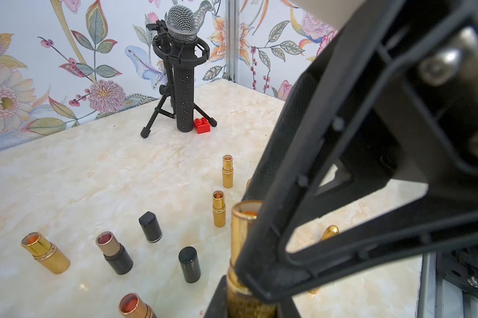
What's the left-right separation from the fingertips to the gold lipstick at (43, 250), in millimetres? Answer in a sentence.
The arm's lateral step to align the jaws with the gold lipstick at (43, 250) is 232 millimetres to the left.
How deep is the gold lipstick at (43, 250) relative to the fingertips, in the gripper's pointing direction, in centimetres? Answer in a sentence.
Looking down the gripper's axis, the fingertips are behind the gold lipstick at (43, 250) by 10.0 centimetres.
